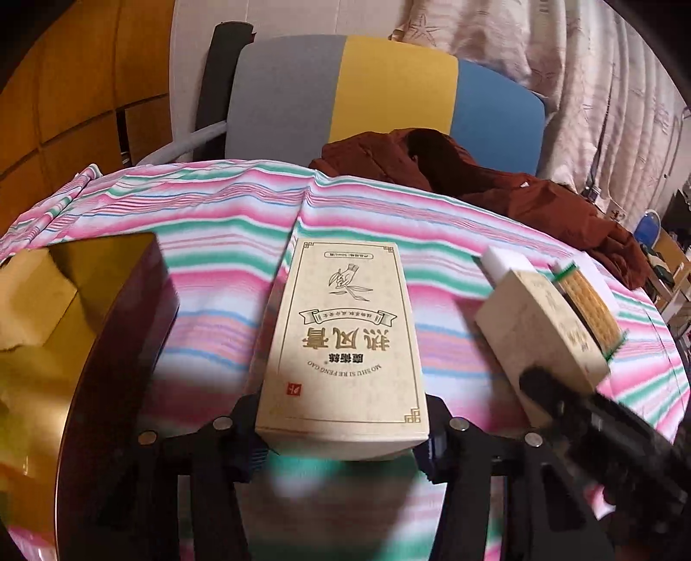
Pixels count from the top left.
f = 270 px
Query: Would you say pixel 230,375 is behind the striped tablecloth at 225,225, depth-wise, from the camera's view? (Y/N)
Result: N
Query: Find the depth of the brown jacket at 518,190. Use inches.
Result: Its depth is about 15.9 in.
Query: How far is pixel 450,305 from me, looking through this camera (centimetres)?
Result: Roughly 18.5 cm from the viewpoint.
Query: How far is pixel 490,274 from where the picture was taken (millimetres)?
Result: Maybe 215 mm.
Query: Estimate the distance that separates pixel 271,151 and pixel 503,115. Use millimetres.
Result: That's roughly 806 mm.
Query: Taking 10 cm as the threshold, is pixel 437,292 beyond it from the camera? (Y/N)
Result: Y
